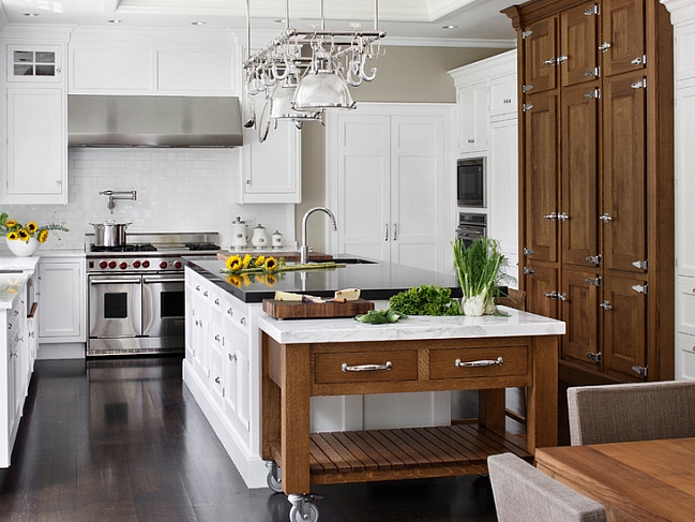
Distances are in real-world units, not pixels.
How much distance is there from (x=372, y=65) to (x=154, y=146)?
7.13 ft

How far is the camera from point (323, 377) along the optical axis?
3.72 metres

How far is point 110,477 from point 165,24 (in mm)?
4662

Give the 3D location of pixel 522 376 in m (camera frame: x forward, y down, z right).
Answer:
(3.89, 0.47, 0.71)

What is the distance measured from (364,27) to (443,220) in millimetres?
2080

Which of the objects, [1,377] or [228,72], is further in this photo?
[228,72]

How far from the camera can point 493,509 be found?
4.08 meters

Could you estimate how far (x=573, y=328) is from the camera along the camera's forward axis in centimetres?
677

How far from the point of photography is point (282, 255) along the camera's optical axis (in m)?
7.39

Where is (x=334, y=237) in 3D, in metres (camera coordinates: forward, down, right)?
(8.95, -0.22, -0.12)

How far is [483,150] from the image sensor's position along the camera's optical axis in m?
8.47

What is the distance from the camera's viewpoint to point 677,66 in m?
5.67

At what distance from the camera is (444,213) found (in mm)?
9262

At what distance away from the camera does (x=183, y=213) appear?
8.73 metres

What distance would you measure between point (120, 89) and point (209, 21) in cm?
97

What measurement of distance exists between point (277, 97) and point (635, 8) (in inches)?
98.2

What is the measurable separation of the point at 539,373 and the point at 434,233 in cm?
540

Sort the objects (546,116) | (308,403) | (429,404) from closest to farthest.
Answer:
(308,403)
(429,404)
(546,116)

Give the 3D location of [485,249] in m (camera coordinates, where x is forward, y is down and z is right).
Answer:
(4.02, -0.05, 0.58)

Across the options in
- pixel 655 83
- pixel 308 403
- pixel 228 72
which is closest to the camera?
pixel 308 403

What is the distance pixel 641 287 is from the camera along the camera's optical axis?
19.4 ft

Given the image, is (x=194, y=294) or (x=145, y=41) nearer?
(x=194, y=294)

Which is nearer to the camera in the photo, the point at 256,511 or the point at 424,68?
the point at 256,511
